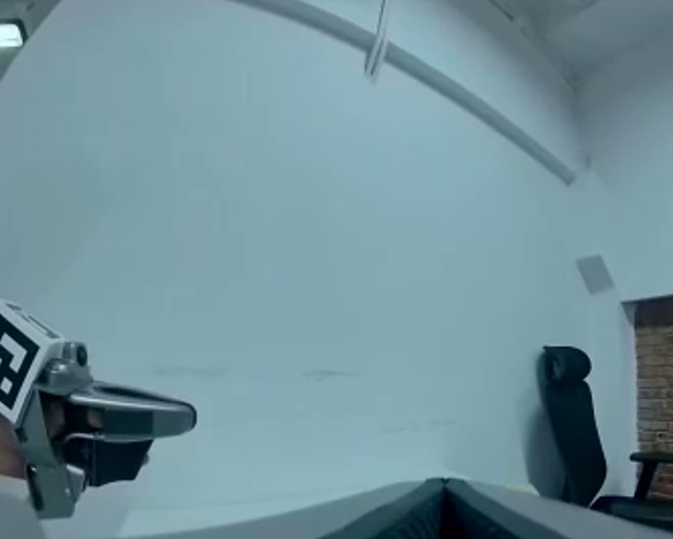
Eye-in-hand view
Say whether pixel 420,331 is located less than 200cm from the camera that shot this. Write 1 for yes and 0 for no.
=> 1
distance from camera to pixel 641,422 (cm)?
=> 95.0cm
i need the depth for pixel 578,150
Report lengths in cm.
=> 149.7cm
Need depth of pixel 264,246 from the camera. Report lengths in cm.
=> 77.9cm
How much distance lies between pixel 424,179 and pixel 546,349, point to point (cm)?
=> 80.1cm
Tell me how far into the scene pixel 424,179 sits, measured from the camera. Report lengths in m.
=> 1.017m
